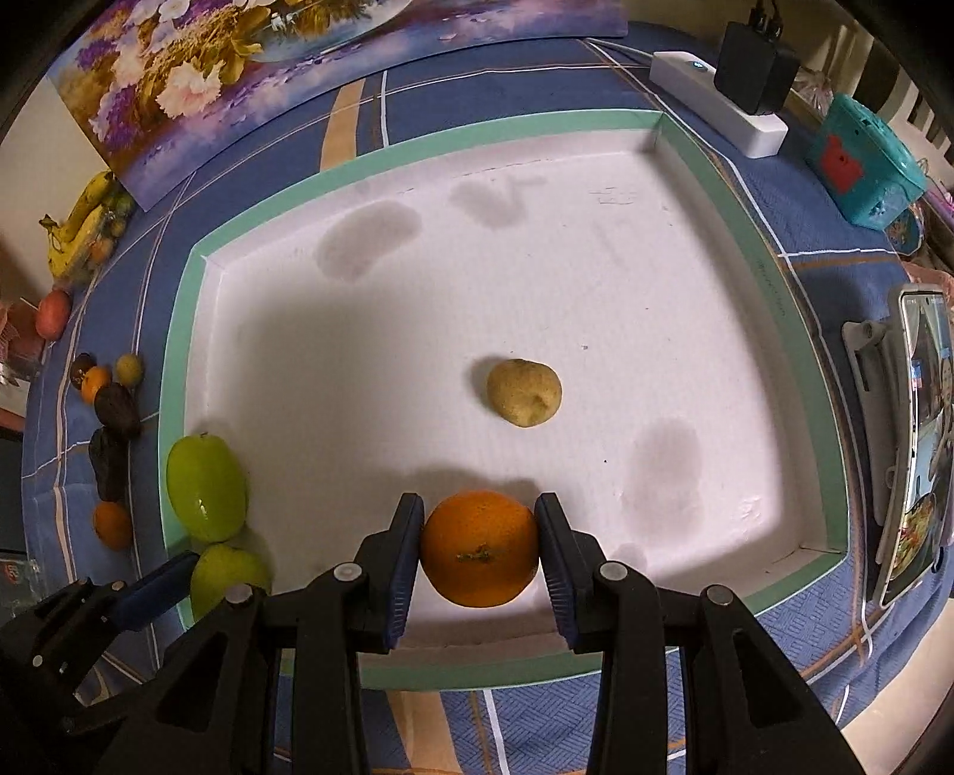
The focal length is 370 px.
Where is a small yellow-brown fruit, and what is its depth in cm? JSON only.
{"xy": [525, 393], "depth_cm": 11.8}
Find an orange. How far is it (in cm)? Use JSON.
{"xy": [480, 548], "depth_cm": 10.0}
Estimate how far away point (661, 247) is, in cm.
14.2
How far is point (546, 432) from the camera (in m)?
0.133
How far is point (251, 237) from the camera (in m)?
0.172
